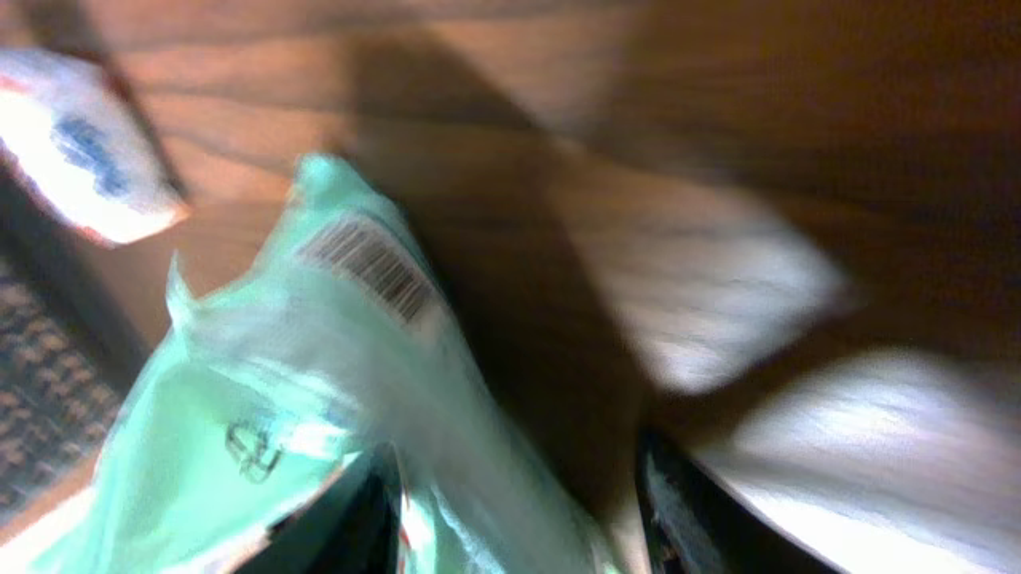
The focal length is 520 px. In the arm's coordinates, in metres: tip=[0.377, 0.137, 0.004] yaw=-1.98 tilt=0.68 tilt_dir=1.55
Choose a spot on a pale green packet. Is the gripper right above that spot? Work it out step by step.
Pale green packet: at (310, 365)
Where the gripper would land: (557, 413)
Gap right in the image ≈ -0.036 m
Gap up in the image ≈ 0.015 m
Image right, in the arm's axes = (cos(yaw), sin(yaw)) = (cos(-1.98), sin(-1.98)) = (-0.398, -0.917)
Image up, in the arm's axes = (-sin(yaw), cos(yaw)) = (0.917, -0.398)
Move = gap right * image right + gap up * image up = -0.036 * (-0.398, -0.917) + 0.015 * (0.917, -0.398) = (0.028, 0.027) m
New position = tip + move = (0.377, 0.137) + (0.028, 0.027) = (0.405, 0.164) m
Length of the move = sqrt(0.028^2 + 0.027^2) = 0.039 m
Lined up (within 0.02 m)? 0.039 >= 0.02, so no
